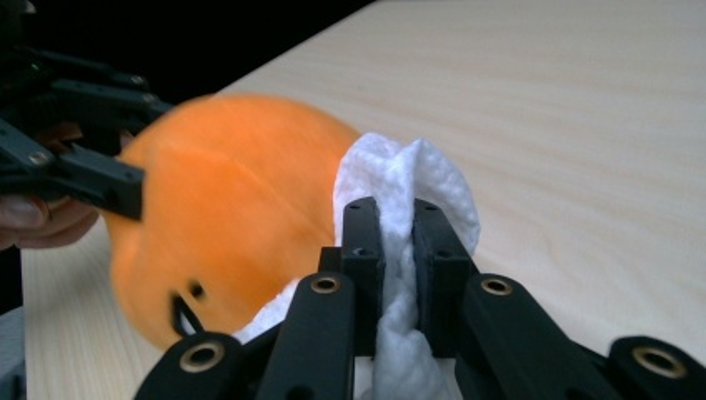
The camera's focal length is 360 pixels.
depth of the white wipe at (407,217) -> 9cm
Estimate the camera's range to the spot at (157,214). -> 13cm
Not the pixel distance, the real one: how far is the white wipe at (407,217) from the spot at (82,90)? -> 18cm
Could you work out the distance between the spot at (227,235) and the spot at (615,35)? -> 37cm
What's the distance from my viewpoint to the spot at (488,134)? -> 26cm
Need depth of the spot at (603,324) from the camera. -> 15cm
how far apart the spot at (603,324) and the spot at (263,194) -> 14cm
